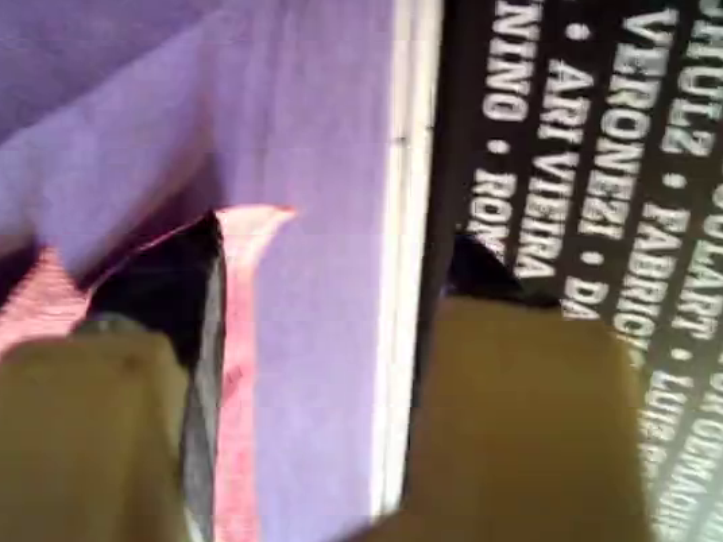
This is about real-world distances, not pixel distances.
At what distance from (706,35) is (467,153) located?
0.585 ft

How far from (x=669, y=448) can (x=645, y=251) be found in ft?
0.719

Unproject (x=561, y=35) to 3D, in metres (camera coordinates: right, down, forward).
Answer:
(0.136, -0.160, 0.495)

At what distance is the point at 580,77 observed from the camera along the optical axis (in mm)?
507

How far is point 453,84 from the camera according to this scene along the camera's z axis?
1.760ft

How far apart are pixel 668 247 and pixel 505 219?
0.125m

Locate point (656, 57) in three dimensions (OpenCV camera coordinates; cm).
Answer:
(19.6, -14.2, 48.6)

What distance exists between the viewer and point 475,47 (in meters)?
0.515

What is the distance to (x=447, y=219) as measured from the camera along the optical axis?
610 millimetres

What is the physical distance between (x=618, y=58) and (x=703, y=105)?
0.065 m

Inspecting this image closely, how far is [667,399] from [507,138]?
285mm

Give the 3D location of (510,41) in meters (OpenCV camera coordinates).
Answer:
(0.104, -0.160, 0.505)

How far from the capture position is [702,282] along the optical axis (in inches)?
22.38

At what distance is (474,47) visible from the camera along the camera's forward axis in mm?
515

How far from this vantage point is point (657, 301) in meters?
0.591

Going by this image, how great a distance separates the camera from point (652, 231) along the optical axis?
0.558 meters

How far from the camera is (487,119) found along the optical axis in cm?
54.5

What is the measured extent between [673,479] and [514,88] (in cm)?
41.7
